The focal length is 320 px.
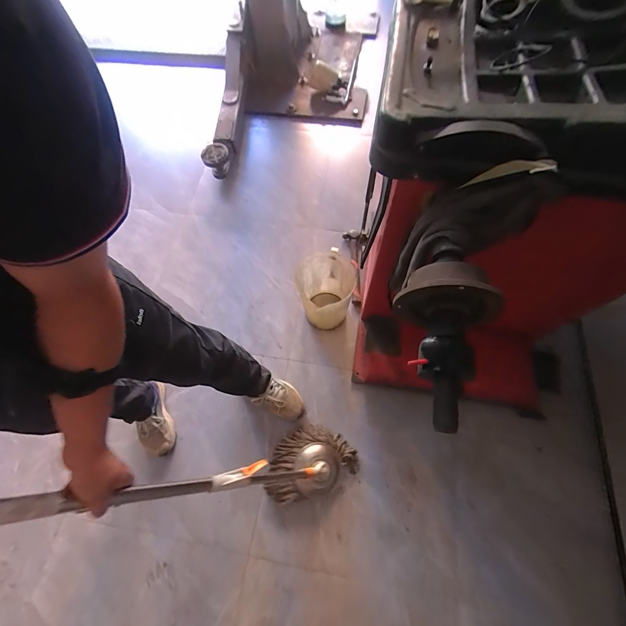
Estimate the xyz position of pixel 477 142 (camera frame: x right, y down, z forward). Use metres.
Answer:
(0.256, -0.266, 0.506)

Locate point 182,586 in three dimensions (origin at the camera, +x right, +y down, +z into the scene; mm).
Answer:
(-362, 759, 898)

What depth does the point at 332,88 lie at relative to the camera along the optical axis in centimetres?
149.1

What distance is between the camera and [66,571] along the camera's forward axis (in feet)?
2.938

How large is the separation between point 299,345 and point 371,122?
1.061 meters

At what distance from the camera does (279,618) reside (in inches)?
34.05

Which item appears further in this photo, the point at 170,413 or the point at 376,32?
the point at 376,32

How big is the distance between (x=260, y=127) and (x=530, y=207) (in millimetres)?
1398

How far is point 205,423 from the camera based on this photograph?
1.050m

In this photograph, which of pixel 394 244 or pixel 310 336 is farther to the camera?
pixel 310 336

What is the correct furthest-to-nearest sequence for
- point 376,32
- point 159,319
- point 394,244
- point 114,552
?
point 376,32 → point 114,552 → point 394,244 → point 159,319

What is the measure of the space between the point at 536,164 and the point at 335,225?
2.894ft

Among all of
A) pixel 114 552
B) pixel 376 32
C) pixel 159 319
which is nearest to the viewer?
pixel 159 319

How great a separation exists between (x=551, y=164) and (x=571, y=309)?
1.892 feet

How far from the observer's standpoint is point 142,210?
4.539ft

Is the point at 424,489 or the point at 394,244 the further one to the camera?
the point at 424,489

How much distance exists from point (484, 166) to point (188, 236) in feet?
3.873

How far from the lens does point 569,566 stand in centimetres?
90.7

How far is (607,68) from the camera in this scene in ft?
1.804

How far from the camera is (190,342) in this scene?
0.647m

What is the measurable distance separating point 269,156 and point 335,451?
1283mm

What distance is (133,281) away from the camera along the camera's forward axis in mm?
533

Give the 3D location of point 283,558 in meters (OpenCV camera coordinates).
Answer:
(-0.083, 0.697, 0.920)
